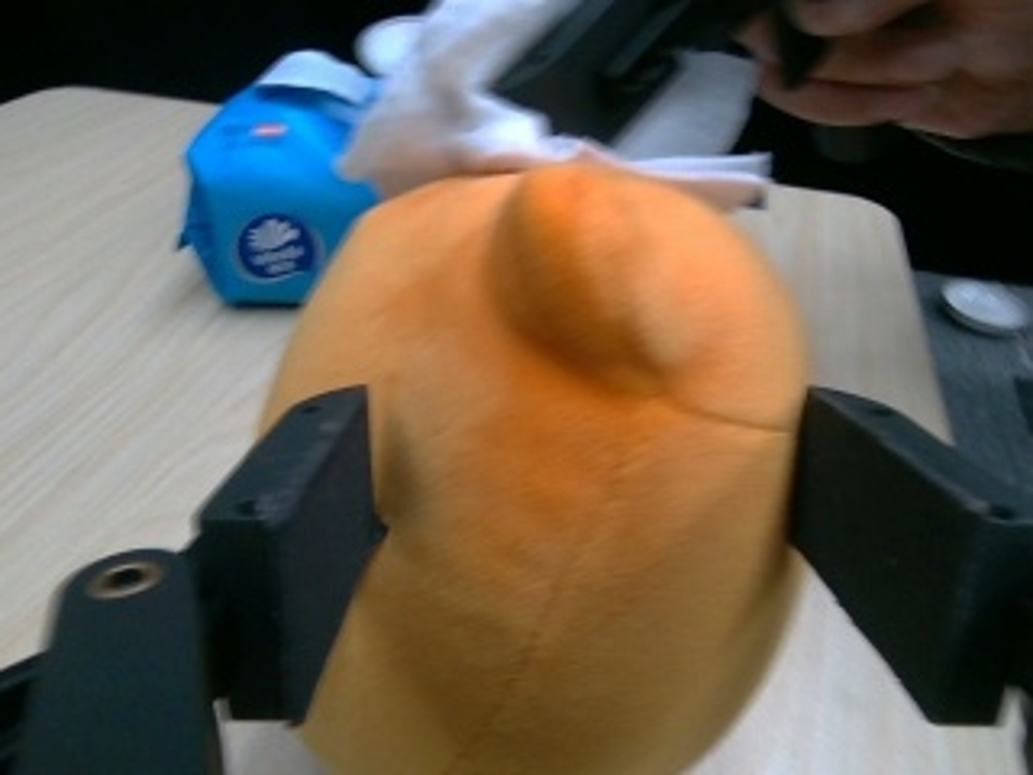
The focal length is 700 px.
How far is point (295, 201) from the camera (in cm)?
27.4
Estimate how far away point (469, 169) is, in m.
0.12
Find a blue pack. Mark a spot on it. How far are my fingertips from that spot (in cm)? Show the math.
Where the fingertips would meet: pixel (582, 434), depth ≈ 11.4 cm
Blue pack: pixel (272, 211), depth ≈ 27.5 cm
Forward = object depth - fingertip depth = 27.5 - 11.4 = 16.1 cm
Right of the fingertips ≈ -10.8 cm
Down from the fingertips ≈ -7.7 cm
Straight-line distance = √(forward² + right² + down²) = √(16.1² + (-10.8)² + (-7.7)²) = 20.9 cm
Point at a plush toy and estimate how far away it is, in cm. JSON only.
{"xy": [553, 311], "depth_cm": 8.3}
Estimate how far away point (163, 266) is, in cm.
33.1
